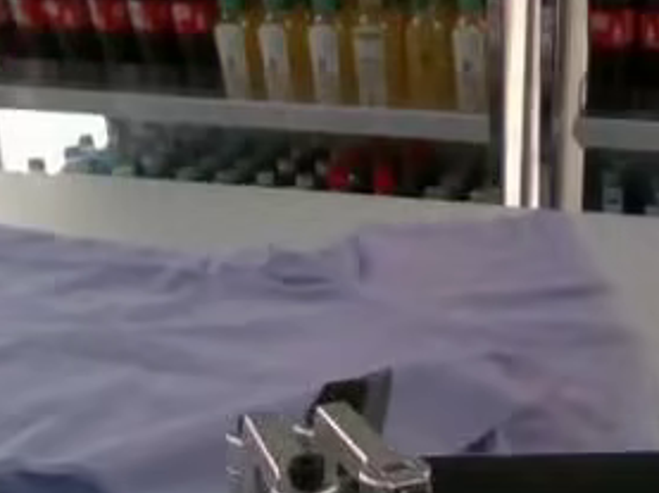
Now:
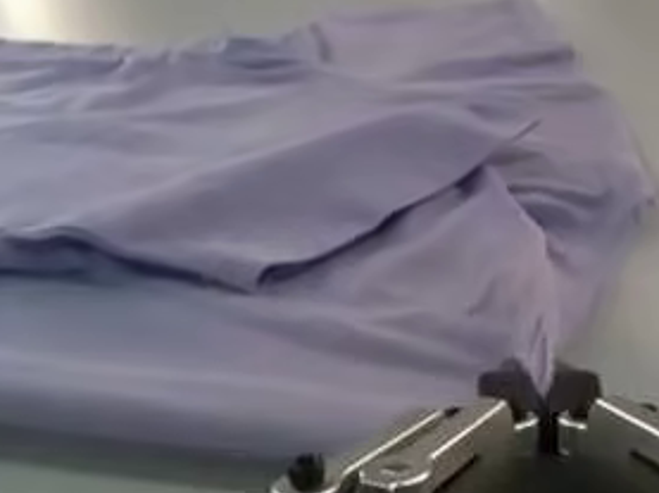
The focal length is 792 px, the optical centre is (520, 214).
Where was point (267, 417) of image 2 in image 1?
out of view
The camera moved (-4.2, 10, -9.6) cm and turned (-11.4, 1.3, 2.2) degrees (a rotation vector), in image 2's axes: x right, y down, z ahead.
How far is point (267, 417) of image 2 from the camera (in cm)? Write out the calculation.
Match in image 1: out of view, so can't triangulate
Depth: about 25.5 cm
